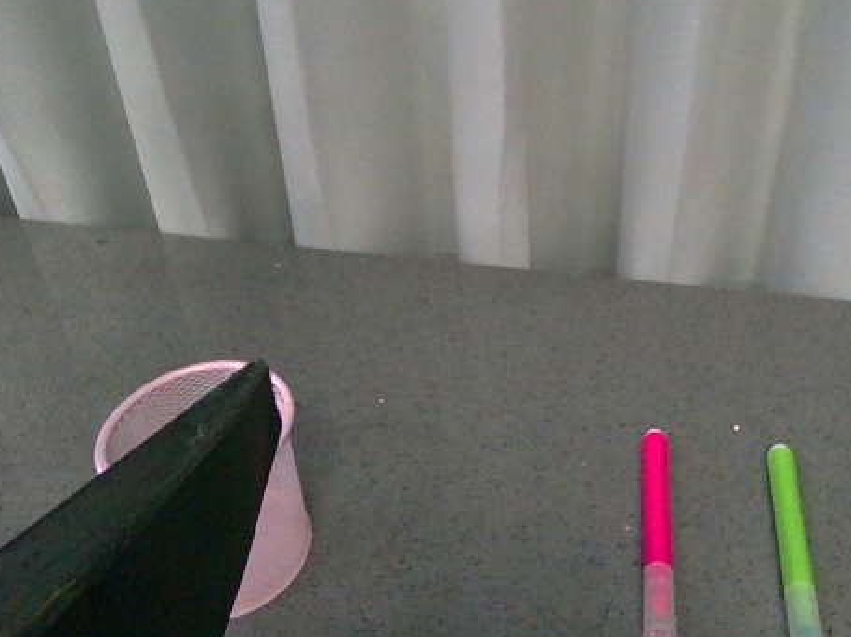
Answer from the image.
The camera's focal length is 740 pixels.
Query: To widen the gap between the pink pen at <653, 454> and the green marker at <807, 598> by moving only the pink pen at <653, 454>, should it be shoved right or left in the image?
Result: Left
Query: Which side of the green marker at <807, 598>, left or right, should a spoon go if it must sit between the green marker at <807, 598> and the pink pen at <653, 454> in the picture?
Result: Left
